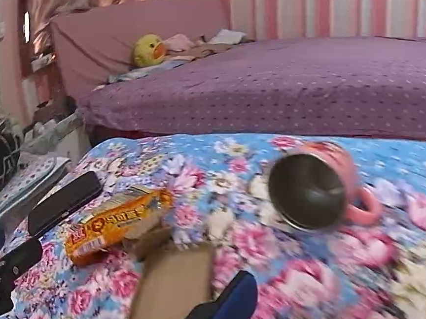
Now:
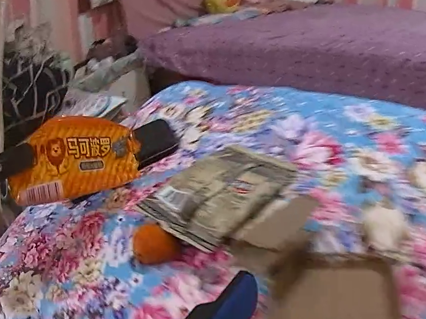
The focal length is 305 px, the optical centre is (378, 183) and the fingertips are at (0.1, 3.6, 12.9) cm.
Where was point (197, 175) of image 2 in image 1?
[108, 206]
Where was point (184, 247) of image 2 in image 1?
[101, 253]
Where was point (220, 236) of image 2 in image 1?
[118, 241]
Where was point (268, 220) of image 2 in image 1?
[139, 223]
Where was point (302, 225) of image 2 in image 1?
[158, 224]
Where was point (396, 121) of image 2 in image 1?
[247, 147]
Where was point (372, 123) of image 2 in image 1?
[230, 152]
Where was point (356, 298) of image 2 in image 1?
[190, 270]
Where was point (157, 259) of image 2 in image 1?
[85, 263]
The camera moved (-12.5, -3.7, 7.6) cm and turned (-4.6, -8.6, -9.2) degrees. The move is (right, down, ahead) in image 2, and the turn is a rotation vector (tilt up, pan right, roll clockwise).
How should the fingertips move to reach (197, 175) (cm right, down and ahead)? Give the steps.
Match in image 1: (108, 206)
Lens distortion: too large to triangulate
Depth by eye: about 22.7 cm
Right of the camera: about -15.4 cm
Down from the camera: about -0.6 cm
Offset = (right, down, depth) - fingertips = (-15.4, -0.6, 22.7) - (0.1, 3.6, 12.9) = (-15.5, -4.2, 9.8) cm
Between the fingers? no
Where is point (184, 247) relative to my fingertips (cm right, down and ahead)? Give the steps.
Match in image 1: (101, 253)
Lens distortion: large, but it mostly cancels out here
Without the rotation = (101, 253) rotated by (4.6, 8.6, 9.2) degrees = (172, 185)
Parallax in y = 185 - 247 = -62 px
Pixels from centre = 185 - 183 = 2 px
Depth = (focal length * move down - pixels from centre * move ahead) / parallax = (305 * (-3.7) - 2 * 7.6) / (-62) = (-1128.5 - 15.2) / (-62) = -1143.7 / (-62) = 18.4 cm
Right of the camera: about -14.0 cm
Down from the camera: about 4.7 cm
Offset = (right, down, depth) - fingertips = (-14.0, 4.7, 18.4) - (0.1, 3.6, 12.9) = (-14.1, 1.1, 5.5) cm
Between the fingers? no
